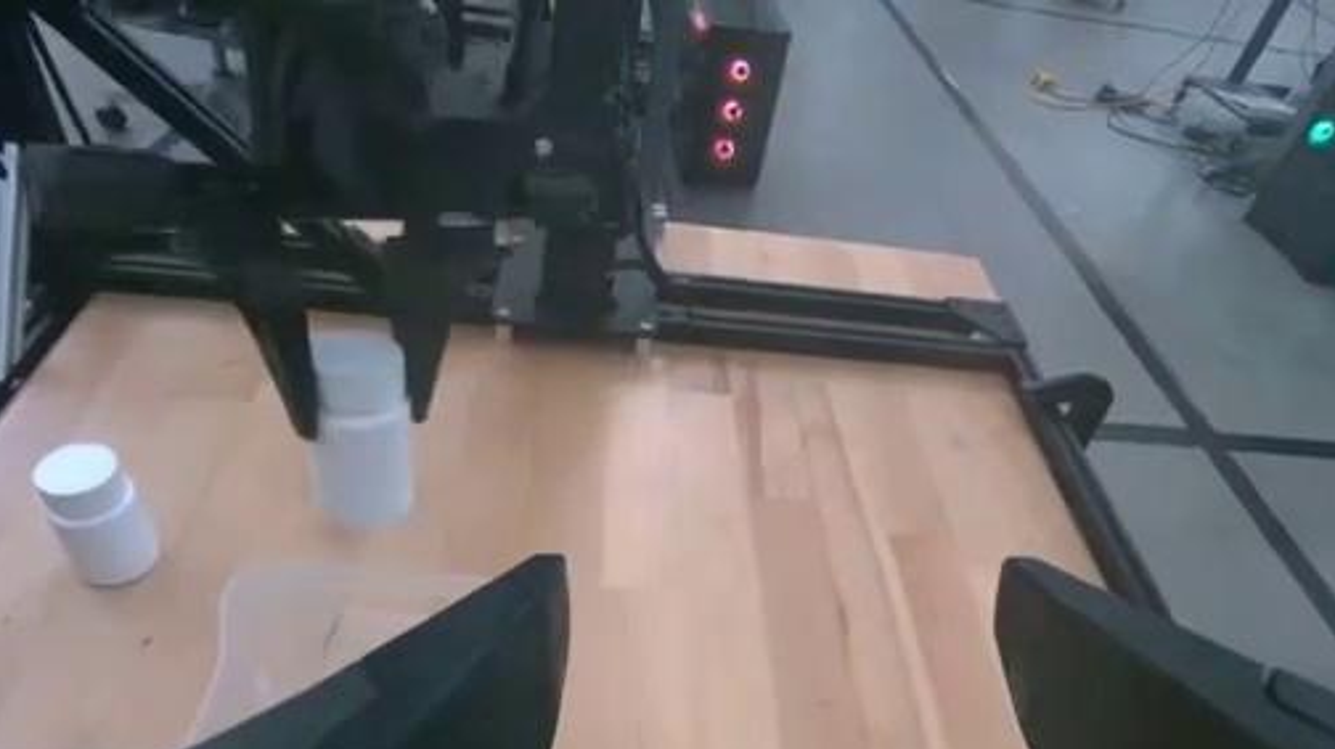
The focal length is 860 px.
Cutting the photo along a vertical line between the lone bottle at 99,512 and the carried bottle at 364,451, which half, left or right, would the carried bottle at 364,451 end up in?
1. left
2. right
2. right
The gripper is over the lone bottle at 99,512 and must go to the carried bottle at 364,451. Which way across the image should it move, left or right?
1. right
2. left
1. right
